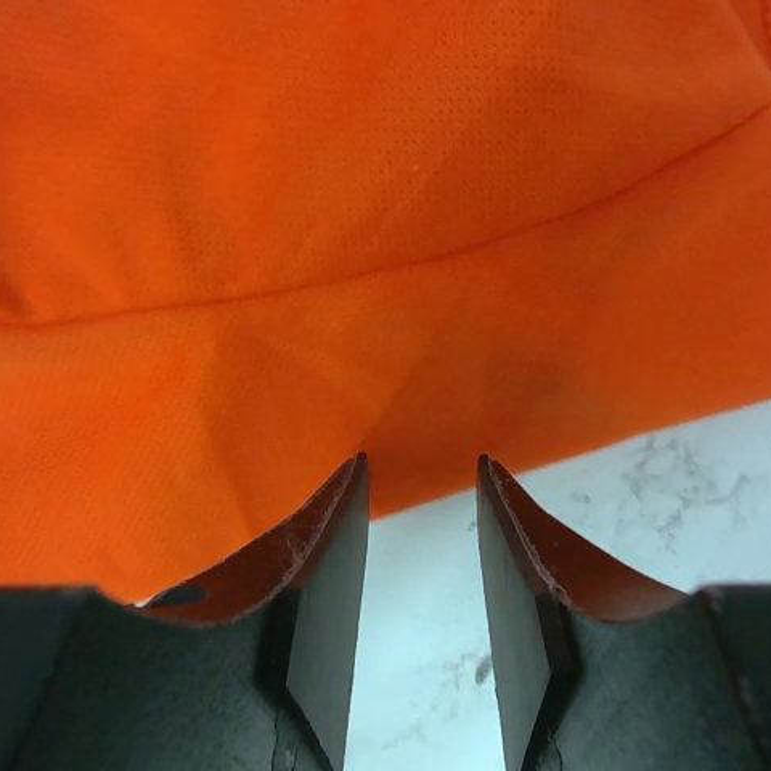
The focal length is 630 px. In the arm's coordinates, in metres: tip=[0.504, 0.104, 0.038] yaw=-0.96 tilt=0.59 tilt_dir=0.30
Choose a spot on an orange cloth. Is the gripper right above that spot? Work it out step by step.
Orange cloth: at (244, 241)
Going straight down, the gripper lands at: (405, 440)
Gap right in the picture ≈ -0.037 m
Gap up in the picture ≈ 0.053 m
Picture right, in the arm's axes = (cos(yaw), sin(yaw)) = (cos(-0.96), sin(-0.96)) = (0.574, -0.819)
Picture up, in the arm's axes = (-sin(yaw), cos(yaw)) = (0.819, 0.574)
Move = gap right × picture right + gap up × picture up = -0.037 × (0.574, -0.819) + 0.053 × (0.819, 0.574) = (0.022, 0.061) m
New position = tip + move = (0.504, 0.104) + (0.022, 0.061) = (0.526, 0.165) m
Length of the move = √(0.022² + 0.061²) = 0.065 m
Lined up (within 0.02 m)? 0.065 ≥ 0.02, so no
